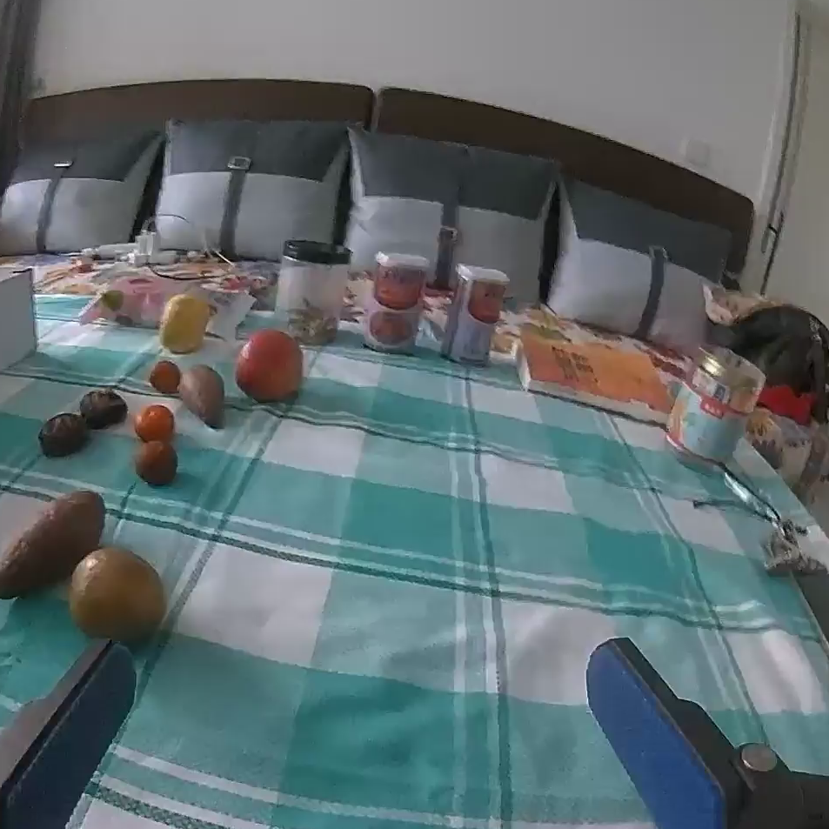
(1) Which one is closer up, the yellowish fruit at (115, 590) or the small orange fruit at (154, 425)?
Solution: the yellowish fruit
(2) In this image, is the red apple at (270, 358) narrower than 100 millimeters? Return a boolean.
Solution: true
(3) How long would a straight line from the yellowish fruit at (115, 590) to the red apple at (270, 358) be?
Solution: approximately 283 millimeters
